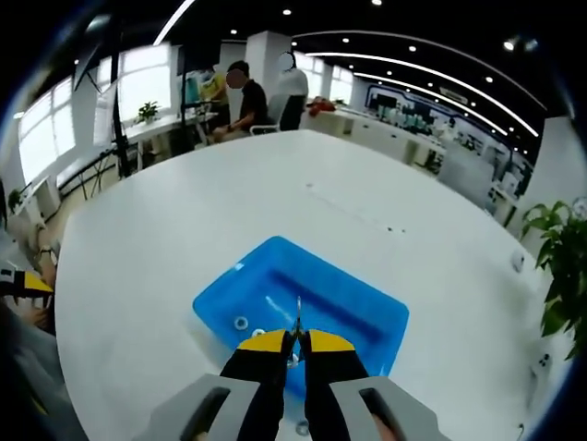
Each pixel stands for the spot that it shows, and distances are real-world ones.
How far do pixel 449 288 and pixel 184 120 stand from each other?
1.953 metres

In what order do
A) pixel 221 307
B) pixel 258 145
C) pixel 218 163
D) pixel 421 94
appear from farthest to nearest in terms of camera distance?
pixel 421 94 → pixel 258 145 → pixel 218 163 → pixel 221 307

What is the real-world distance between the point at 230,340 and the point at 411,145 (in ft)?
9.099

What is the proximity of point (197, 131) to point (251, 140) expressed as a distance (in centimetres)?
157.8

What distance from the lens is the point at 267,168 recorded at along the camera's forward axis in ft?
1.630

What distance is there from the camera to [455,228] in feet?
1.223

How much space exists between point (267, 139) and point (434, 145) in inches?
95.80

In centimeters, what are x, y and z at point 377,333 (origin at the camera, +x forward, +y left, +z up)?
(17.1, -9.1, -12.0)

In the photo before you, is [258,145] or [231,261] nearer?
[231,261]

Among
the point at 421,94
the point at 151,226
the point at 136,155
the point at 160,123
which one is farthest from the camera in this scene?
the point at 421,94

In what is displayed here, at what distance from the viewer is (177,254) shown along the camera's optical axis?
242 millimetres

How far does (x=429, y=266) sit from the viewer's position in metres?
0.264

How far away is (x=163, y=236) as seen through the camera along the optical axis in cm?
26.8

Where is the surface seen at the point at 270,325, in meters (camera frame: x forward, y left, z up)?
(0.178, 0.024, -0.107)

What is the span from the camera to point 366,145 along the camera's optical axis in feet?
7.569

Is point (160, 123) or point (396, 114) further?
point (396, 114)

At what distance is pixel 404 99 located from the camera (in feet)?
13.088

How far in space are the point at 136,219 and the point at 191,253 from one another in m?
0.181

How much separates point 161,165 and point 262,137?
1.429ft

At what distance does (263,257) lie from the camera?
0.206 m

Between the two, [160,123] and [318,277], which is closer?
[318,277]

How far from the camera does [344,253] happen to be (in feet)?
0.901

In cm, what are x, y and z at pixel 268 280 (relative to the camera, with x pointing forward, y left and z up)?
(22.1, 3.0, -7.0)
